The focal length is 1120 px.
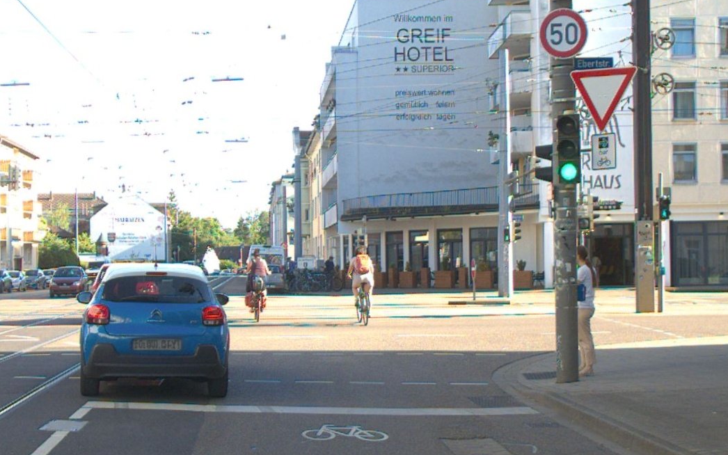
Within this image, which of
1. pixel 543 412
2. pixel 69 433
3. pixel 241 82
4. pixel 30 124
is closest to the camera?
pixel 69 433

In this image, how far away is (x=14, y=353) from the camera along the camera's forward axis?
19131mm

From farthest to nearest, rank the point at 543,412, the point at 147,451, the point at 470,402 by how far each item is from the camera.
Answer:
the point at 470,402 > the point at 543,412 > the point at 147,451

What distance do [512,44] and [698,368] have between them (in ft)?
149

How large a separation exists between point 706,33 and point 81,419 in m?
48.0

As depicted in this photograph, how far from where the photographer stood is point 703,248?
54.7 metres

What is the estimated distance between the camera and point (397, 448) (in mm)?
9785

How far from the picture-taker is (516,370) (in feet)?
54.0

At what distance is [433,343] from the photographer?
68.3 ft

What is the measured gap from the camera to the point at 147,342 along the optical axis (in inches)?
474

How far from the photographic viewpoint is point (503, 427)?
1101 cm

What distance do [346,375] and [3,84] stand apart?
47883 millimetres

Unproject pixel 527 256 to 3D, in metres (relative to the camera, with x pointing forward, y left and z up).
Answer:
(58.36, -8.35, -1.41)

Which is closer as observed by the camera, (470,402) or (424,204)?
(470,402)

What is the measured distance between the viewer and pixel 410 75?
65299mm

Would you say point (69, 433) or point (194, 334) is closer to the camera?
point (69, 433)

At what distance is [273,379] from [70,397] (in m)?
3.23

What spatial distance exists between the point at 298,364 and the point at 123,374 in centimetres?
524

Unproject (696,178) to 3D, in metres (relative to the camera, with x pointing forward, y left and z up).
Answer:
(54.00, -15.55, 2.19)

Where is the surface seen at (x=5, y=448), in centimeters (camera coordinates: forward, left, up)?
(909, 297, -174)

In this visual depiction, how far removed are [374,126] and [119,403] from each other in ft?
176

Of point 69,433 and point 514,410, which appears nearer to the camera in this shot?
point 69,433

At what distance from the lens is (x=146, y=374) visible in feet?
39.3
